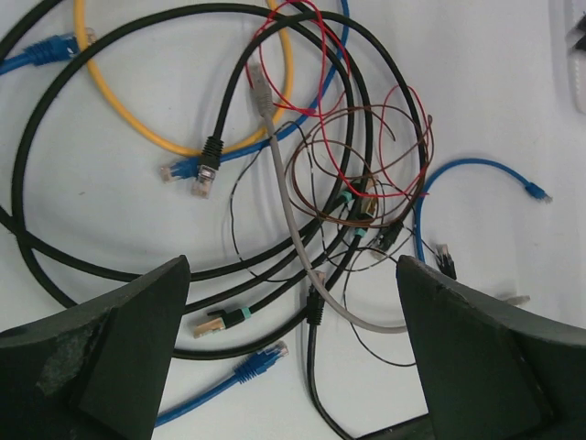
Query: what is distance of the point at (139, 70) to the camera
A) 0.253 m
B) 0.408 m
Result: A
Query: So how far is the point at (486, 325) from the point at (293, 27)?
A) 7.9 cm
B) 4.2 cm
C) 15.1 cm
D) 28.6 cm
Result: D
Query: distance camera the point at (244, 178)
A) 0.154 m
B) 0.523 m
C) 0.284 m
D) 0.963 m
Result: C
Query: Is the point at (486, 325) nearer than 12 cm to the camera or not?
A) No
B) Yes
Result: B
